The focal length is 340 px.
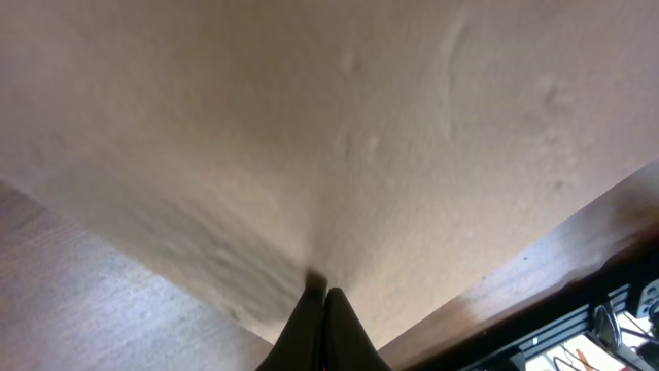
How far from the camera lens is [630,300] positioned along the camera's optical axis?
0.347 metres

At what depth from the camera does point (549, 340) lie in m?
0.353

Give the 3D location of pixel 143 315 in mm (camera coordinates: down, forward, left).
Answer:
(86, 219, 124)

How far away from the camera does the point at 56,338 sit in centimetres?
21.0

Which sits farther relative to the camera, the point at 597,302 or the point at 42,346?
the point at 597,302

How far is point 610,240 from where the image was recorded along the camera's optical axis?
12.62 inches

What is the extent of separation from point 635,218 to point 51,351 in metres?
0.485

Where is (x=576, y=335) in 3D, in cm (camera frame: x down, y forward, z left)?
(16.3, 36.2, -26.9)

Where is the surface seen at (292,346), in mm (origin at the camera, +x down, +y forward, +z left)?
(30, 62, 7)

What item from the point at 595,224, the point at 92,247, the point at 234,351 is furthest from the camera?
the point at 595,224

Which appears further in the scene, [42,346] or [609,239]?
[609,239]

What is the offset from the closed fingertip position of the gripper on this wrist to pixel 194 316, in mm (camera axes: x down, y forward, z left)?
(57, 136, 94)

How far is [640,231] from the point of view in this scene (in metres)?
0.326

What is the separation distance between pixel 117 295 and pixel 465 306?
28.4 centimetres

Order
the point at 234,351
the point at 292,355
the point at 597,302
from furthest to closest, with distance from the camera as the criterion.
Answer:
1. the point at 597,302
2. the point at 234,351
3. the point at 292,355

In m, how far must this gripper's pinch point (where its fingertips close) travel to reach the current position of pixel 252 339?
0.193

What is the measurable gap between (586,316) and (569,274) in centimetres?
6.0

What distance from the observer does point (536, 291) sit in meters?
0.332

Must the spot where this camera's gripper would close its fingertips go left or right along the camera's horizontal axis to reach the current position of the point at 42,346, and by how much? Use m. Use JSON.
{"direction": "left", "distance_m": 0.182}

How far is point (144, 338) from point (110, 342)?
0.021 m

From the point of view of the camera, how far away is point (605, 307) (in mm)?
340

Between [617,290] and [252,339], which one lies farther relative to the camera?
[617,290]

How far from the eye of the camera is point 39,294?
0.628ft

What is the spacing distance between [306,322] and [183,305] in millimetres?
185

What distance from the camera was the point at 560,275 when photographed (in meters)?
0.328

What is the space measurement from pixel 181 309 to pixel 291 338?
0.633 ft

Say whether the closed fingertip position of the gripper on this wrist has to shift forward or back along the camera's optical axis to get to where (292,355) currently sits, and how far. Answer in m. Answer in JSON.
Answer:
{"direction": "back", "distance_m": 0.036}
